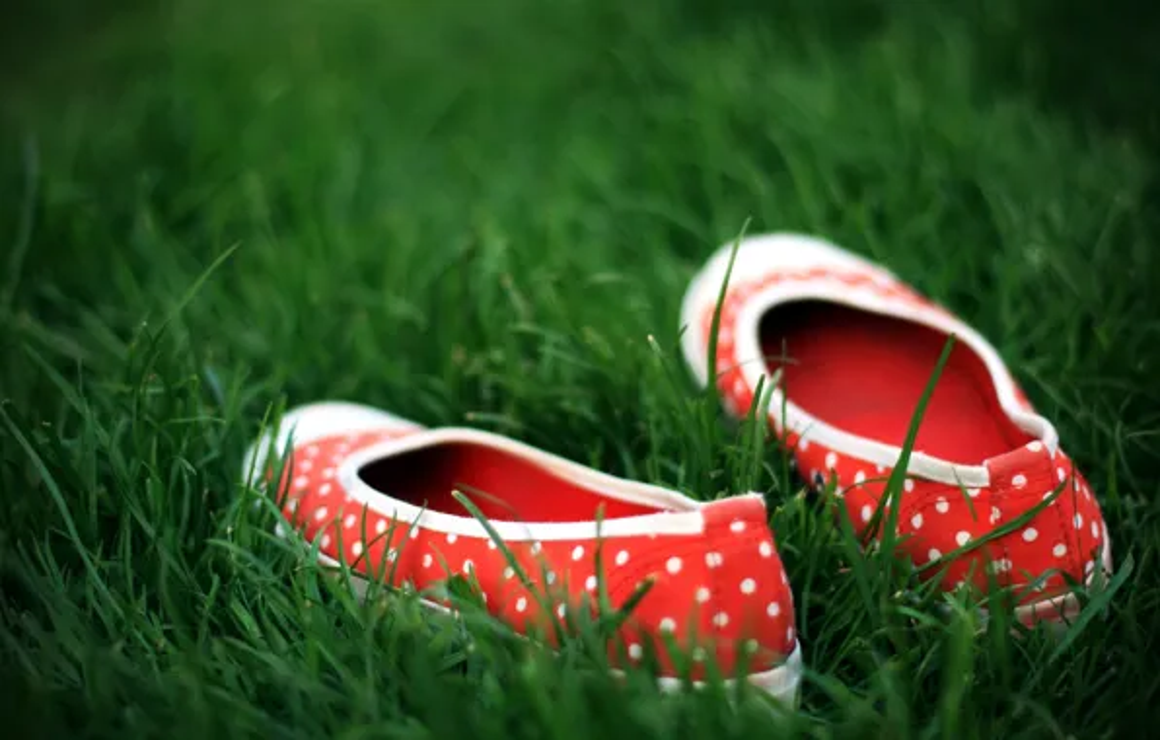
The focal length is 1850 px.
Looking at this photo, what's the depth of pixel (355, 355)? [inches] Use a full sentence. The range from the camera to pixel (355, 355) is 37.6 inches.
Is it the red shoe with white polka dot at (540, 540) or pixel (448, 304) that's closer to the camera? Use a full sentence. Comparing how far the red shoe with white polka dot at (540, 540) and pixel (448, 304) are from the camera, the nearer is the red shoe with white polka dot at (540, 540).
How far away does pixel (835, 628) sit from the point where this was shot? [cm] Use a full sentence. The depth of pixel (835, 628) is 72.7 centimetres.
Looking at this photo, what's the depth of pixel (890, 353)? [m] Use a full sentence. Pixel (890, 353) lies at roughly 0.873 metres from the camera.
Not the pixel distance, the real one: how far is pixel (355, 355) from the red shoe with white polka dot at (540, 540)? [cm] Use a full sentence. From pixel (355, 355) to the red shoe with white polka dot at (540, 540) it is 27.7 centimetres.
